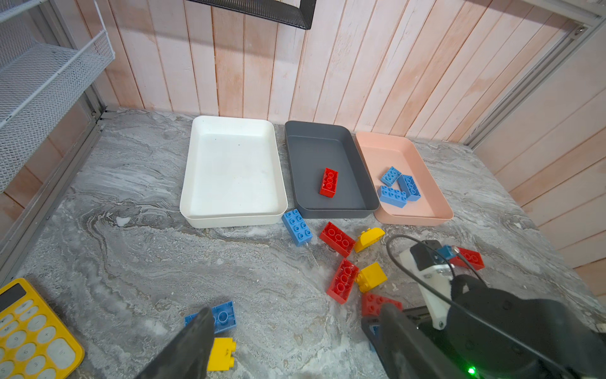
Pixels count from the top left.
1. Which direction, right or left, gets the yellow calculator over to the blue brick at 295,224?
A: left
B: right
B
2. Going by the image alone, is the yellow calculator on the right or the left of the white tray at 234,192?
A: left
B: right
A
3. Compared with the blue brick at 295,224, is the yellow calculator closer to the camera or farther from it?
A: farther
B: closer
B
4. For the white tray at 234,192 to reach the yellow calculator, which vertical direction in the image does it need to move?
A: down
B: up
A
